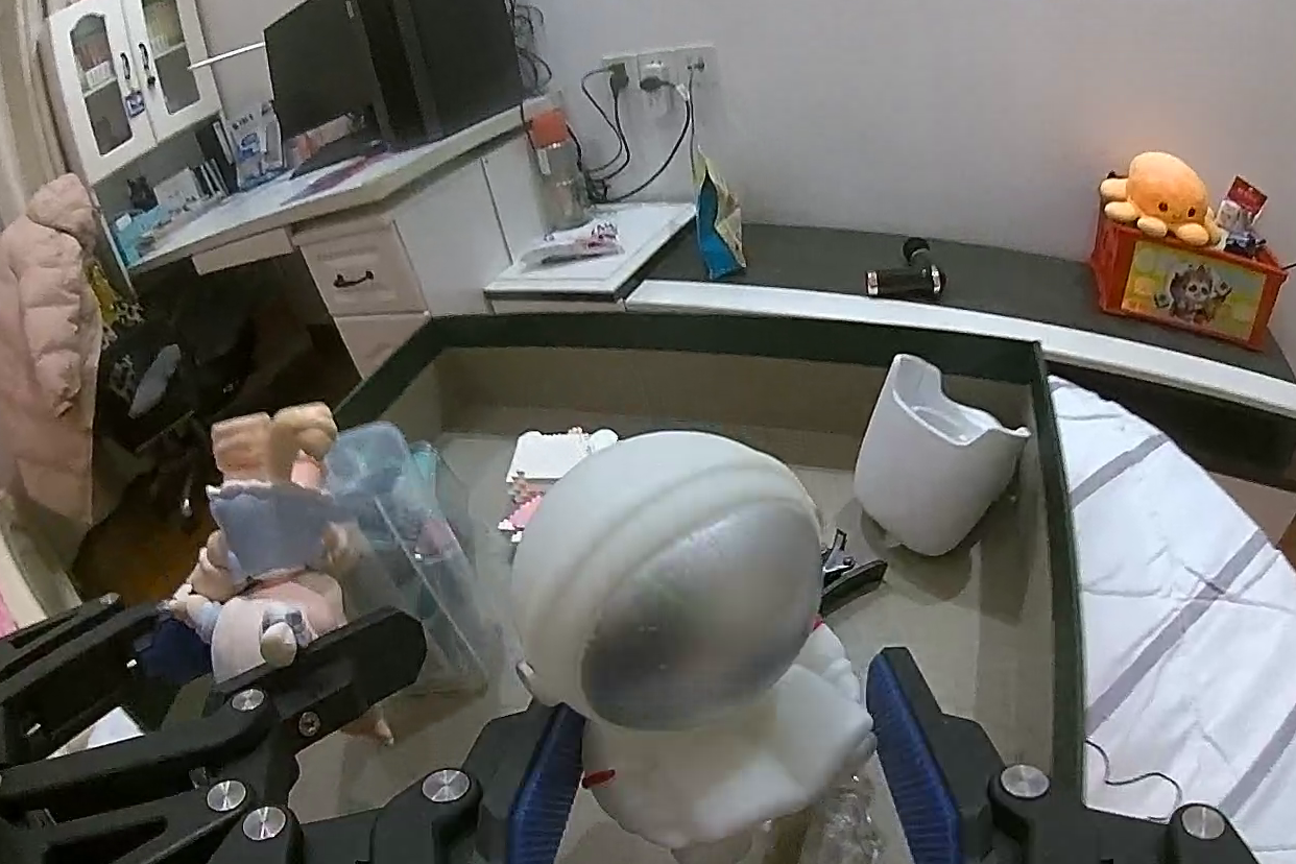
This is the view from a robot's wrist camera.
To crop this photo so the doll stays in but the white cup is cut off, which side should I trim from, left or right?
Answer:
Right
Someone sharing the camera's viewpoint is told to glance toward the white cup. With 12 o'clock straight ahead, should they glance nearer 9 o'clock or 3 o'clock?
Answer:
3 o'clock
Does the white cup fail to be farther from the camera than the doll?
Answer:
No
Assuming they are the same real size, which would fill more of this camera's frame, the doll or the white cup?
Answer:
The doll
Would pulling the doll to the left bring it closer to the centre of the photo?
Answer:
No
